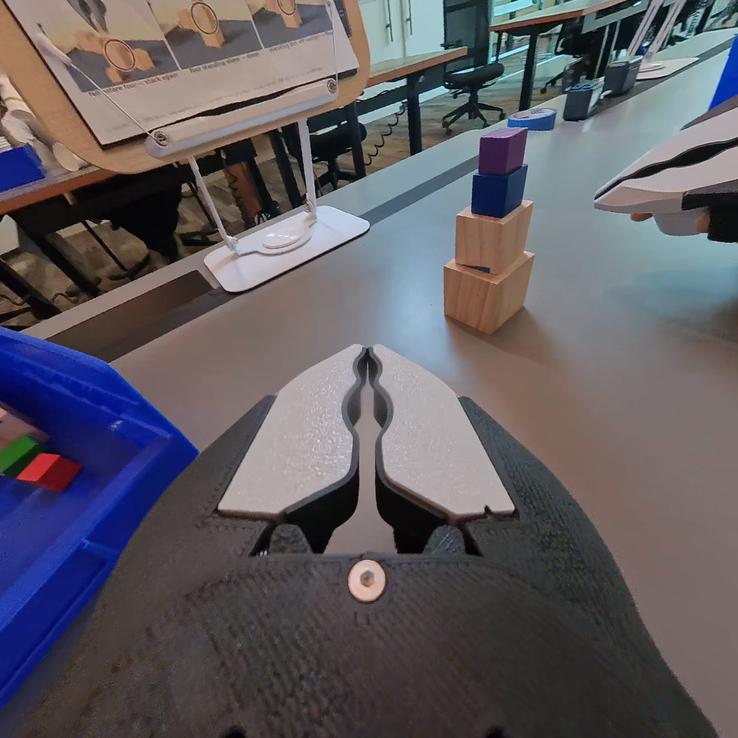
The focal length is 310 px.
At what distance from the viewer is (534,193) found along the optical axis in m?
0.434

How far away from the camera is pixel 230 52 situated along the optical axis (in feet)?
0.997

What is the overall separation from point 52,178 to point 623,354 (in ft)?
6.026

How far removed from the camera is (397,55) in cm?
431.7

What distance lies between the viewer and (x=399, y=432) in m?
0.084

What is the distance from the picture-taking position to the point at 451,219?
1.396 feet

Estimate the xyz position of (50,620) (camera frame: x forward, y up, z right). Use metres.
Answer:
(0.149, -0.121, -0.154)

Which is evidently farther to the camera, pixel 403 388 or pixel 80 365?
pixel 80 365

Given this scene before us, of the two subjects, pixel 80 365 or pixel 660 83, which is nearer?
pixel 80 365

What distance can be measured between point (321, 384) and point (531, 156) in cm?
63.9

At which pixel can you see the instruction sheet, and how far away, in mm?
(191,68), 293 mm

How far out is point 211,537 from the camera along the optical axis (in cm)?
5.9

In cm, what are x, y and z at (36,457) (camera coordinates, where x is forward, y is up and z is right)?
(22.9, -6.6, -24.6)

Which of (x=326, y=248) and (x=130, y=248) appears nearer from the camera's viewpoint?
(x=326, y=248)

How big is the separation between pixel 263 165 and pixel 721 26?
230.24 inches

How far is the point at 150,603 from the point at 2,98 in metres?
2.174

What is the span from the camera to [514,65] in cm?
496.6

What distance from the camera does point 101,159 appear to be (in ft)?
0.940
